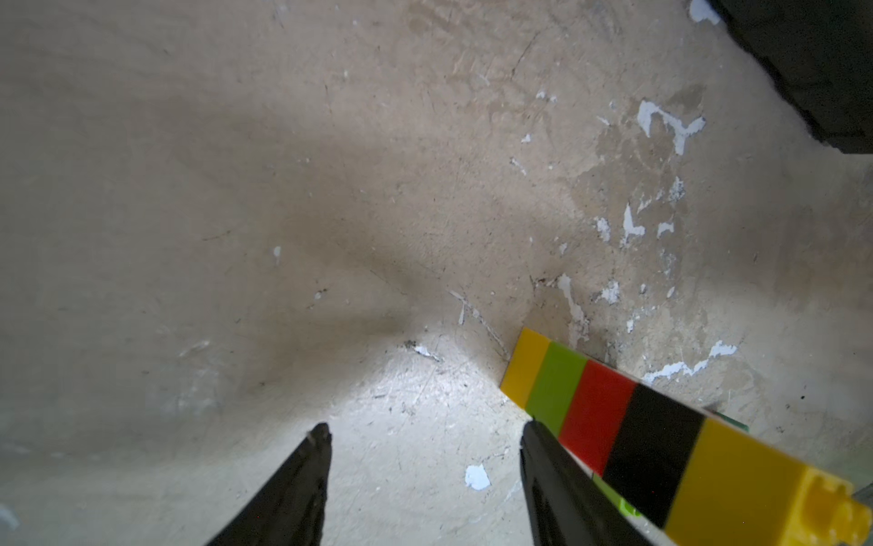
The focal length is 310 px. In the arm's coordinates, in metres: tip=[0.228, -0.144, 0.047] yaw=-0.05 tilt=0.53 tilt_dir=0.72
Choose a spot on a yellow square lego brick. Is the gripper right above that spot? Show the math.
Yellow square lego brick: at (532, 346)
Spot straight below the gripper: (398, 384)
Offset right in the picture ≈ 0.061 m
Offset up in the picture ≈ 0.011 m
Picture right, in the arm's axes = (cos(yaw), sin(yaw)) = (cos(-0.05), sin(-0.05)) = (0.999, -0.050)
Picture up, in the arm's axes = (-sin(yaw), cos(yaw)) = (0.050, 0.999)
Move = offset right * picture right + offset up * picture up = 0.061 * (0.999, -0.050) + 0.011 * (0.050, 0.999) = (0.061, 0.008) m
New position = tip + move = (0.228, -0.144) + (0.061, 0.008) = (0.289, -0.136) m
Distance to move = sqrt(0.061^2 + 0.008^2) = 0.062 m
Lined up (within 0.02 m)? 0.062 >= 0.02, so no
